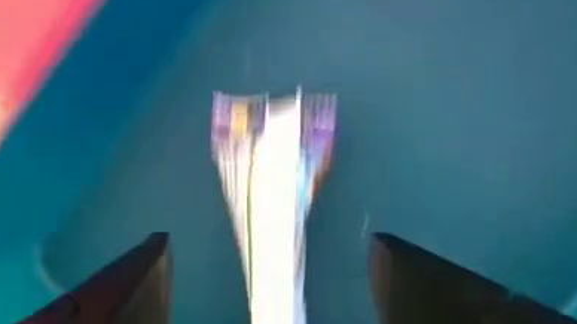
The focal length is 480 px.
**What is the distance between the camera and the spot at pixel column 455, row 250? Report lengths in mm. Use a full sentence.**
The spot at pixel column 455, row 250 appears at a camera distance of 183 millimeters.

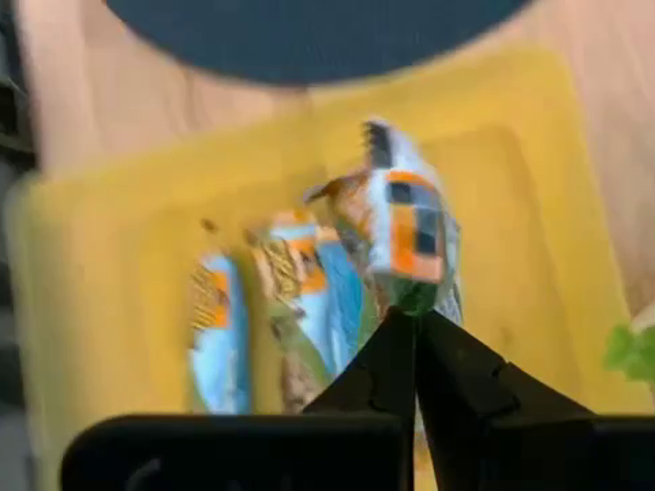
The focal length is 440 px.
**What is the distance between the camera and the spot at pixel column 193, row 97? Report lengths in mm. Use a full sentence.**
The spot at pixel column 193, row 97 appears at a camera distance of 275 millimeters.

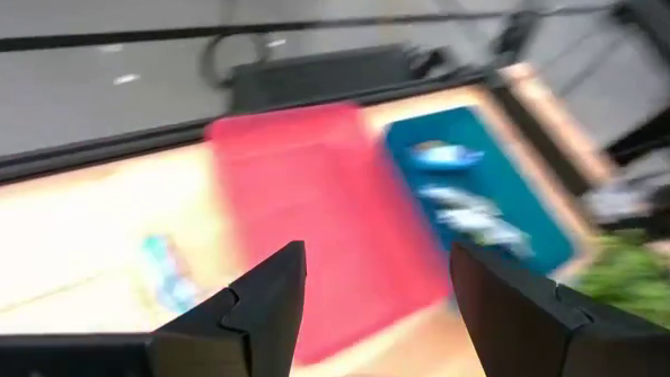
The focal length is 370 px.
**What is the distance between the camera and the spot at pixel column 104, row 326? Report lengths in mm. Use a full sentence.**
The spot at pixel column 104, row 326 appears at a camera distance of 309 millimeters.

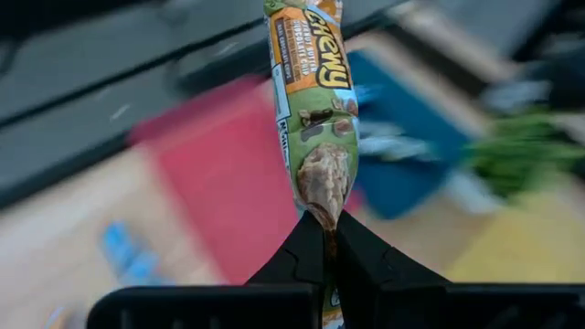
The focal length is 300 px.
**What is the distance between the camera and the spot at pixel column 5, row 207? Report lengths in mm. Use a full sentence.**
The spot at pixel column 5, row 207 appears at a camera distance of 363 millimeters.

